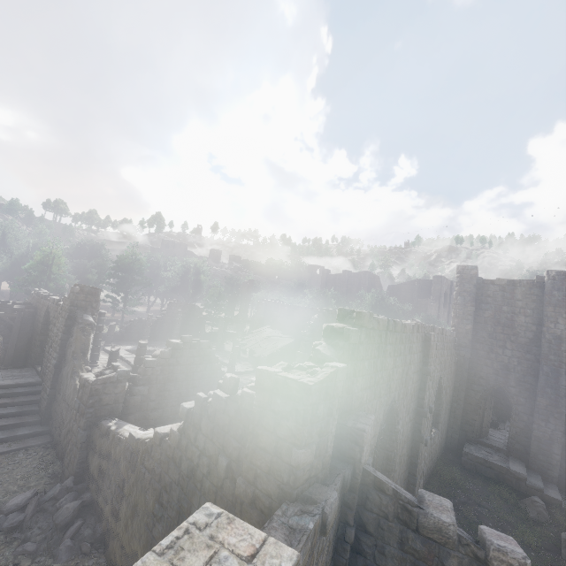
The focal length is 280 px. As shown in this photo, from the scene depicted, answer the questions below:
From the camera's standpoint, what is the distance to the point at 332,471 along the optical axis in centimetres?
606

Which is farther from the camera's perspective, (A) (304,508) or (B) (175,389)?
(B) (175,389)

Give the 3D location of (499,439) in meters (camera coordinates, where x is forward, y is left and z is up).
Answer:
(20.44, -15.62, -11.27)

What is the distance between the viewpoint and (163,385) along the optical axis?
44.9ft

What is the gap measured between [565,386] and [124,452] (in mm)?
23286

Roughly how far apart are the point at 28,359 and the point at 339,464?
23.1 metres

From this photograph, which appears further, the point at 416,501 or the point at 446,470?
the point at 446,470

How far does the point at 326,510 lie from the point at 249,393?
8.13ft

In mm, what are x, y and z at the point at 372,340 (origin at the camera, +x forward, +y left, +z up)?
(8031, -2547, -1644)

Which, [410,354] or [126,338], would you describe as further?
[126,338]

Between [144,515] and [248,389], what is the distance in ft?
18.3

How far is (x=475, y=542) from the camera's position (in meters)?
5.69

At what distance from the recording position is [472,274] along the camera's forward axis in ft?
67.5

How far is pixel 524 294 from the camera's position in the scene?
744 inches

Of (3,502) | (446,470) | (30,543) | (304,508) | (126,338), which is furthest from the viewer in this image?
(126,338)

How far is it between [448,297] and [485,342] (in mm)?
30602

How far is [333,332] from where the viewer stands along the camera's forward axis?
7.16m

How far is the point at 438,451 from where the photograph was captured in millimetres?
17500

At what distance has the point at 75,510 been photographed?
9.61m

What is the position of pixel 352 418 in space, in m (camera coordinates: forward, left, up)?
(6.94, -1.70, -3.33)

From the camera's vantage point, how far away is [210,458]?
22.4 feet

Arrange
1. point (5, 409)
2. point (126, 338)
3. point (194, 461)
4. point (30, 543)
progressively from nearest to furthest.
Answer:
point (194, 461) < point (30, 543) < point (5, 409) < point (126, 338)

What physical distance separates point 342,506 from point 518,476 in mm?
16553
